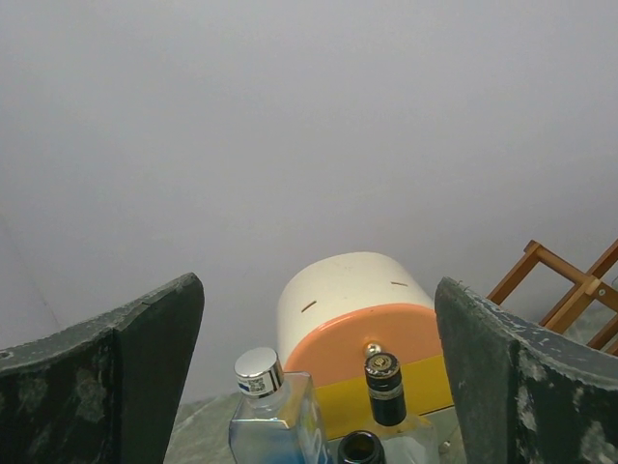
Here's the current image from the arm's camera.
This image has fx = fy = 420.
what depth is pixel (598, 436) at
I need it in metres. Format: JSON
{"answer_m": 0.057}
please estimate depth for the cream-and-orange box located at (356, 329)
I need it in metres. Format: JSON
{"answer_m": 0.448}
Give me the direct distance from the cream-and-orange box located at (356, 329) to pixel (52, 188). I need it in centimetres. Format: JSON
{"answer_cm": 47.7}
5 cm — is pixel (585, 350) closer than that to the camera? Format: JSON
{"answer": false}
